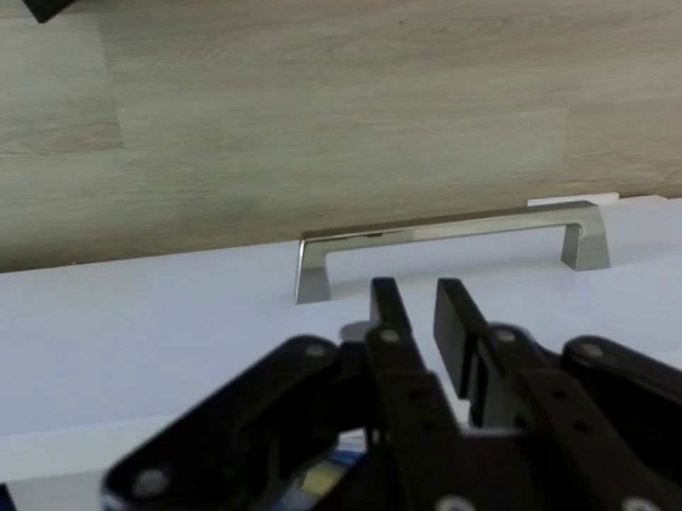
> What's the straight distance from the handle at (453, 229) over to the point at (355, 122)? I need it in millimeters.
784 millimetres
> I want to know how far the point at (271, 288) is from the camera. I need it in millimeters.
Around 256 millimetres.
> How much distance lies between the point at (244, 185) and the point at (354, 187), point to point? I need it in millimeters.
Around 218 millimetres.
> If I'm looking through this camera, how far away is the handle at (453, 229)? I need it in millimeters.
Looks like 249 millimetres.
